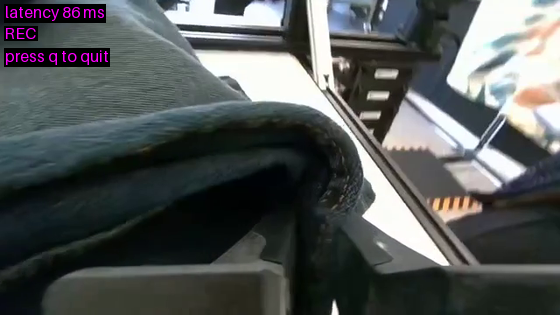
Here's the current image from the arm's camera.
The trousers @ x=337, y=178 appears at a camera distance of 8 cm.
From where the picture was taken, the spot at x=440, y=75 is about 185 cm away.
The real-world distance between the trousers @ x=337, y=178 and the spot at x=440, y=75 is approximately 212 cm.
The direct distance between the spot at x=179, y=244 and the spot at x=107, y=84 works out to 6 cm.
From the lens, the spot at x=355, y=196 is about 8 cm away.
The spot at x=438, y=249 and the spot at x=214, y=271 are 21 cm apart.
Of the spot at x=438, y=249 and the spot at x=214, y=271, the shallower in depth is the spot at x=214, y=271.
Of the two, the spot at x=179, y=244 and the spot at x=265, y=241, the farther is the spot at x=179, y=244.
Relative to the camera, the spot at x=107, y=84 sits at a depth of 10 cm.
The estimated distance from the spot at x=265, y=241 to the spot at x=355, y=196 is 3 cm.
